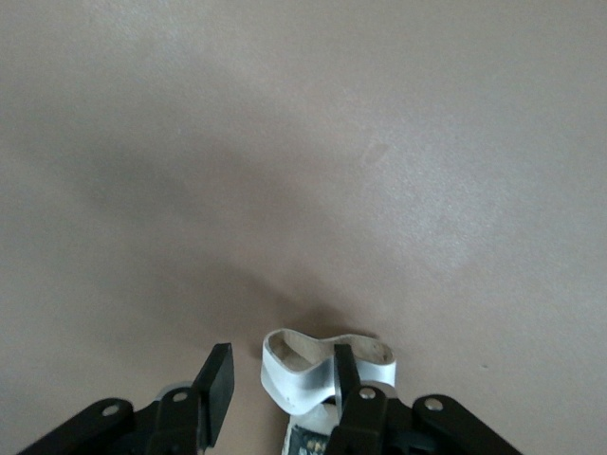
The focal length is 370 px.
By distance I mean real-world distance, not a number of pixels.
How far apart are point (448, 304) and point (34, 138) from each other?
20.6 cm

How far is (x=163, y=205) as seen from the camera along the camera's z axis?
170 mm

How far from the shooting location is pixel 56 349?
0.596 feet

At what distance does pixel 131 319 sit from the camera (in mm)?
178

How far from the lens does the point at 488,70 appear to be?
0.156 metres

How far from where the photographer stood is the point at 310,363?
151mm

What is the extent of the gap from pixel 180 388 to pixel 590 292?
7.10 inches

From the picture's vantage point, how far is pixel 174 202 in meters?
0.169

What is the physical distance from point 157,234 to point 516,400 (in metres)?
0.190

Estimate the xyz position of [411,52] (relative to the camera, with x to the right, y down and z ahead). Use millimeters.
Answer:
(45, -76, 156)

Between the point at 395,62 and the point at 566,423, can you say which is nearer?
the point at 395,62

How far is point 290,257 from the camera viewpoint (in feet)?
0.560

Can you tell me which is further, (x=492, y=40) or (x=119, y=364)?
(x=119, y=364)

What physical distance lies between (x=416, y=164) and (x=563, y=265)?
0.083 meters

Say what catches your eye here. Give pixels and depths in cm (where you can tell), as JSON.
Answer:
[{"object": "curled white scrap", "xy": [295, 374], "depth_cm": 14.2}, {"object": "black printed packet", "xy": [311, 442]}]

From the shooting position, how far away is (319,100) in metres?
0.160

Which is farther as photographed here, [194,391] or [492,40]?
[492,40]

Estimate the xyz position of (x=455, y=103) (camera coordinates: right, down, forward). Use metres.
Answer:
(0.065, -0.054, 0.158)
